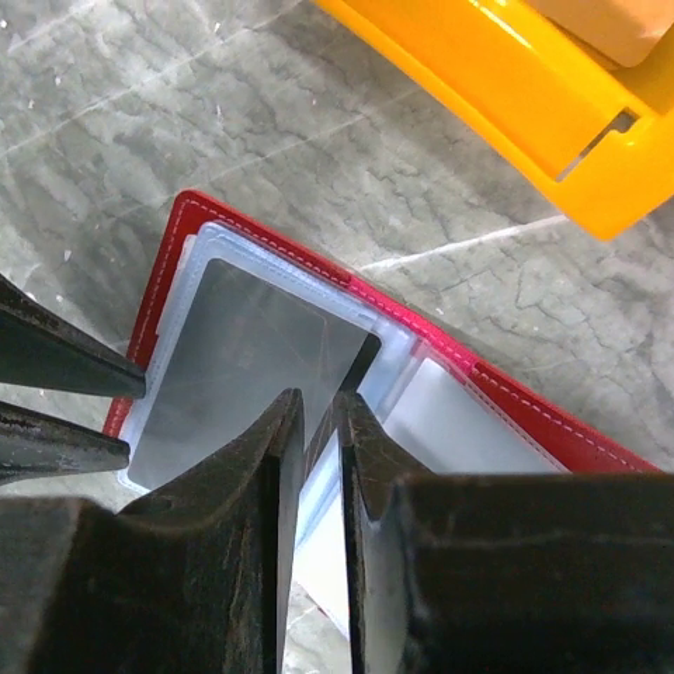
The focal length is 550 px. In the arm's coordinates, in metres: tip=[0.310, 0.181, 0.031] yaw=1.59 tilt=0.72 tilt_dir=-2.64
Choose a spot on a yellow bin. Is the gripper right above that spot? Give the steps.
Yellow bin: pixel (607, 141)
Where the gripper would land: (345, 383)
Offset right in the picture ≈ 0.060 m
Offset up in the picture ≈ 0.062 m
Picture right, in the arm's axes = (cos(yaw), sin(yaw)) = (cos(1.59), sin(1.59)) = (-0.019, 1.000)
Picture up, in the arm's axes = (-sin(yaw), cos(yaw)) = (-1.000, -0.019)
Move = offset right * picture right + offset up * picture up = 0.060 * (-0.019, 1.000) + 0.062 * (-1.000, -0.019) = (-0.063, 0.059) m
Goal = tip + move = (0.310, 0.181) + (-0.063, 0.059) = (0.247, 0.240) m
Length of the move = sqrt((-0.063)^2 + 0.059^2) = 0.086 m
Lined up (within 0.02 m)? 0.086 >= 0.02, so no
